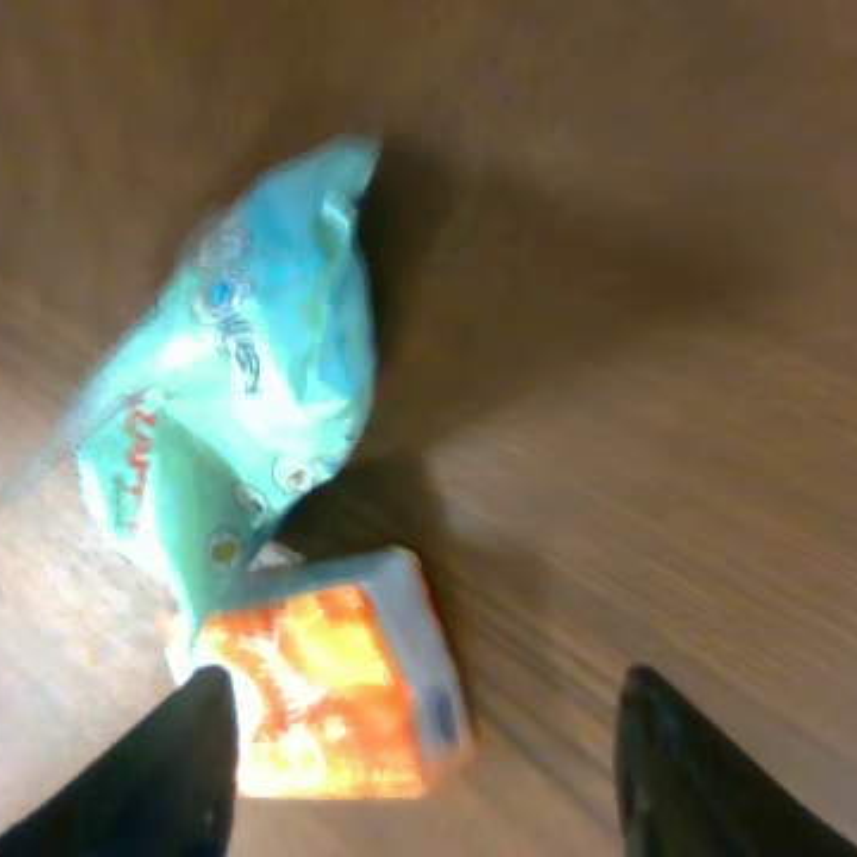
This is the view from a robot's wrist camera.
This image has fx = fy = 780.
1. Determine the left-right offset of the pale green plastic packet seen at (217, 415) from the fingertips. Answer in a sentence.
Centering the tool tip on the pale green plastic packet seen at (217, 415) calls for a sideways translation of 4.6 centimetres to the left.
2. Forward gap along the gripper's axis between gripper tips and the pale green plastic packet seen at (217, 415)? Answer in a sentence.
Along where the gripper points, the separation between its tips and the pale green plastic packet seen at (217, 415) is 9.0 centimetres.
